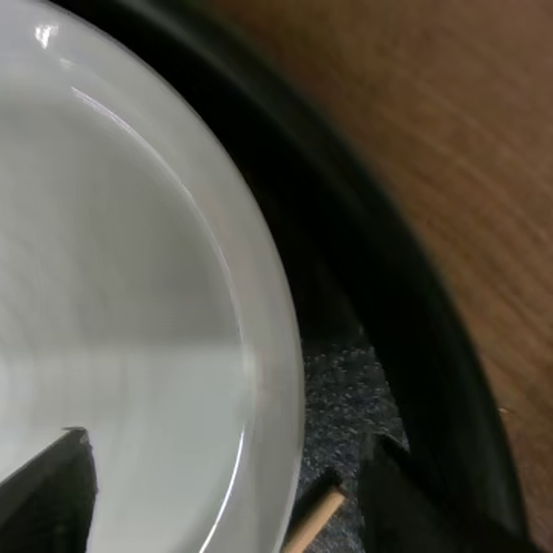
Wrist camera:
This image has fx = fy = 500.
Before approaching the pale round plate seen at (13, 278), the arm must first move 5.5 centimetres to the left and 1.7 centimetres up.
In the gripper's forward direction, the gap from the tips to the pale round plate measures 4.3 centimetres.
